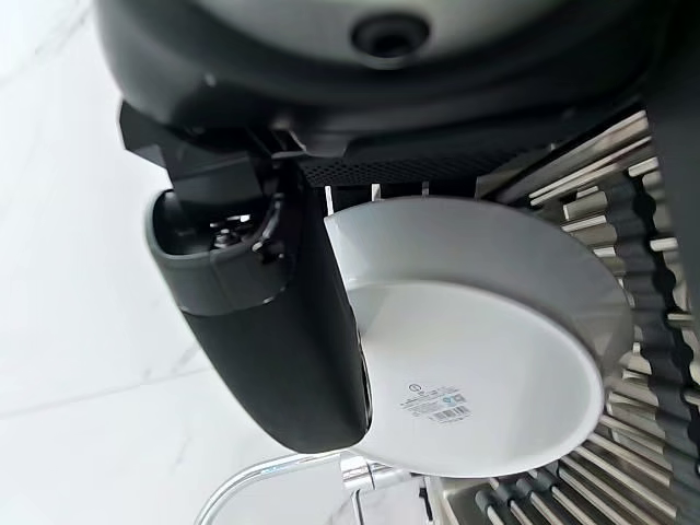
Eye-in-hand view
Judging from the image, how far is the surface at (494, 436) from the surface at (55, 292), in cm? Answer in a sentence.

The estimated distance from the surface at (55, 292) to the surface at (494, 436) is 54.5 cm.

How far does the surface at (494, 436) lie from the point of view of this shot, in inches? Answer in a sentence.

The distance from the camera to the surface at (494, 436) is 5.6 in.

